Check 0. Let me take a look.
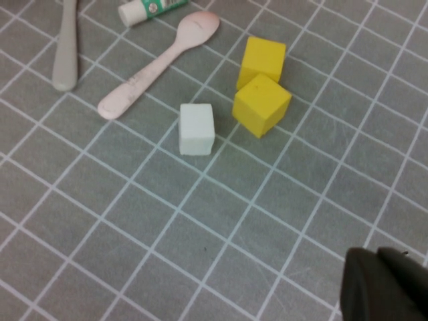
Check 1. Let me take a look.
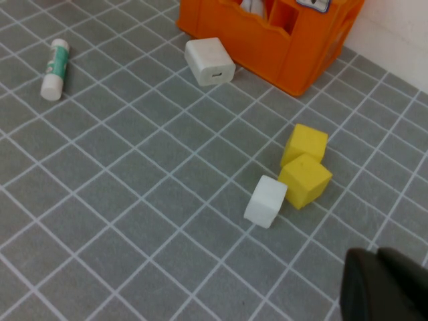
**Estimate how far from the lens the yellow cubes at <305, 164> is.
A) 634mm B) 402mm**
B

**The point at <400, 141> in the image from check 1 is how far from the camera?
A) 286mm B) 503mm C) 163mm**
B

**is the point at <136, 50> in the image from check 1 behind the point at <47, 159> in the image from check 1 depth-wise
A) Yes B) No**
A

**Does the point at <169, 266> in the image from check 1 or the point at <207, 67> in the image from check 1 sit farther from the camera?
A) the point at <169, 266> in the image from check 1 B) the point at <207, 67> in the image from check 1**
B

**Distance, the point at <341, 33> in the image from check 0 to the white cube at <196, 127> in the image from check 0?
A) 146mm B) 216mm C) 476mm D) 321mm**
B

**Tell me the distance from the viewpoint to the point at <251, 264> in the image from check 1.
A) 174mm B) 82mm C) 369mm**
C

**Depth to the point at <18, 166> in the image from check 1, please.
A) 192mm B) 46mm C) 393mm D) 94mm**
C

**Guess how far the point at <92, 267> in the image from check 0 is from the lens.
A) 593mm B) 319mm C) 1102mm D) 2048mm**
B

